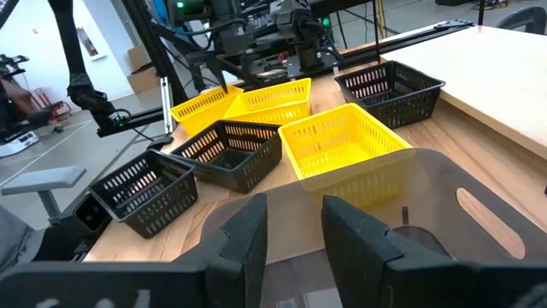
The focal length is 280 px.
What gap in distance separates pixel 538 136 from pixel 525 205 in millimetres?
63

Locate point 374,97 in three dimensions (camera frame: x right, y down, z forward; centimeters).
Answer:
(19.1, -10.7, 51.0)

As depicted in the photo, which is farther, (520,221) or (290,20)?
(290,20)

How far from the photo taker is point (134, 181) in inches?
17.84

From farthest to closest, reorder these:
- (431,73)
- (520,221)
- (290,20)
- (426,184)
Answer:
1. (290,20)
2. (431,73)
3. (426,184)
4. (520,221)

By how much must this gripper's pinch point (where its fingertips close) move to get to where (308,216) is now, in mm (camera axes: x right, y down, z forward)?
(24, 37, 145)

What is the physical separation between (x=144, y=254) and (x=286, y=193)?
0.704 ft

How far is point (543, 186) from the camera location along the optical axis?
0.842 ft

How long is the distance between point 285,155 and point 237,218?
0.358 metres

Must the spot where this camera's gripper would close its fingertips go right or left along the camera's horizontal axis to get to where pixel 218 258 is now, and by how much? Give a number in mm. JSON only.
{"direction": "left", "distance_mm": 22}

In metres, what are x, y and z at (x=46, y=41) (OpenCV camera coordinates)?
(-3.338, -1.701, 4.074)

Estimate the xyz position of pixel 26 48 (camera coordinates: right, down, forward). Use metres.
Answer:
(-3.580, -1.573, 4.010)

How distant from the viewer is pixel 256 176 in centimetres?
39.0

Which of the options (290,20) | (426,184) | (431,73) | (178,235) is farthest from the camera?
(290,20)

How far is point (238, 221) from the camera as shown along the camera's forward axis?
0.258 ft

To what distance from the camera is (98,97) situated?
2.419ft

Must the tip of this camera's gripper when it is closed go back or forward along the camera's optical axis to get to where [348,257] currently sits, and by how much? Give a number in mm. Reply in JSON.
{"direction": "back", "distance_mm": 29}

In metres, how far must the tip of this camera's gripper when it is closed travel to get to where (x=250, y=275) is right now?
0.045

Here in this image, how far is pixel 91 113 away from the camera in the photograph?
76.5 centimetres

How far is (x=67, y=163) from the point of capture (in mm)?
3105

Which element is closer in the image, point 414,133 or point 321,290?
point 321,290

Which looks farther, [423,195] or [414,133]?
[414,133]

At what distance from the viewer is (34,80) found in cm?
418.1

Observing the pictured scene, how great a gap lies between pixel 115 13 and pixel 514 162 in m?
5.529

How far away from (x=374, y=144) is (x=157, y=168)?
1.128ft

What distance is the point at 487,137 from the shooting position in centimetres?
33.5

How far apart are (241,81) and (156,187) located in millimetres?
436
